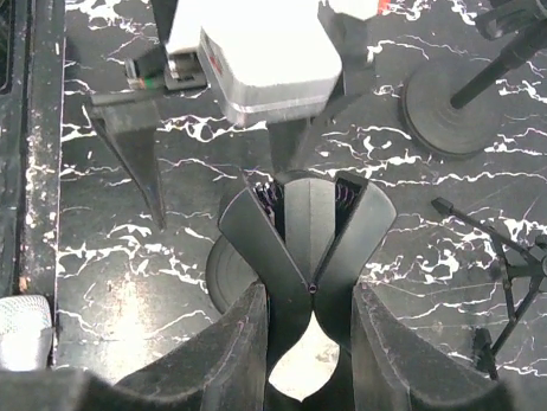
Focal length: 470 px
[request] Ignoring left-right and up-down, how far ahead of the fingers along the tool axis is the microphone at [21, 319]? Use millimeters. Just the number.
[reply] 113
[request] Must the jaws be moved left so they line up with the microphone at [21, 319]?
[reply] Yes
